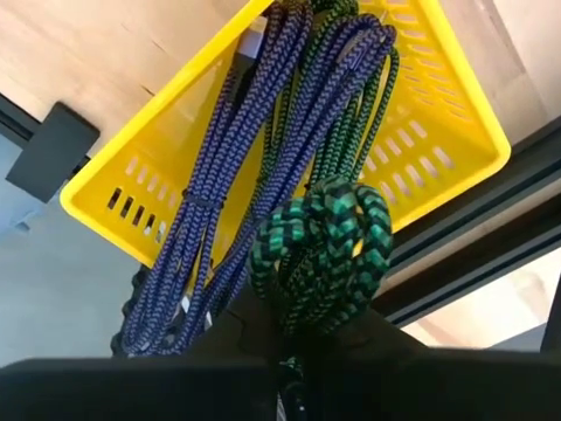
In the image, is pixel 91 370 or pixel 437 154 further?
pixel 437 154

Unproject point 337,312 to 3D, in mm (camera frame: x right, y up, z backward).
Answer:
(10, -19, -72)

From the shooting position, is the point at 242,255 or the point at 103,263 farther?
the point at 103,263

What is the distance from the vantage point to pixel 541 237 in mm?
253

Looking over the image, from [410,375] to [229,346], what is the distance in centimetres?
2.9

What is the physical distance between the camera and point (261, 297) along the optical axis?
80 millimetres

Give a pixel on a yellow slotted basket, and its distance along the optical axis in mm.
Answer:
(437, 152), 181 mm

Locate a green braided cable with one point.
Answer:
[326, 239]

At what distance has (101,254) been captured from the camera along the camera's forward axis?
1287mm

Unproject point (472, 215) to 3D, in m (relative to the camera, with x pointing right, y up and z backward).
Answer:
(0.113, -0.003, -0.233)

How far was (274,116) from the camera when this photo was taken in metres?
0.164

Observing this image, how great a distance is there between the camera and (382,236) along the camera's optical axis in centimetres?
7.2

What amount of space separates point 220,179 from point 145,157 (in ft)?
0.199

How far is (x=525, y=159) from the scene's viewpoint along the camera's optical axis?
8.72 inches

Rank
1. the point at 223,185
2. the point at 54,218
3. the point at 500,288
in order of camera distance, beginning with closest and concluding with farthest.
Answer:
the point at 223,185 < the point at 500,288 < the point at 54,218

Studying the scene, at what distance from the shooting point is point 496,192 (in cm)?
22.5

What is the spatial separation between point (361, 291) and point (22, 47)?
19.0cm

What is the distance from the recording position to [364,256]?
0.234 ft

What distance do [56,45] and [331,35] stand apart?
0.127 m
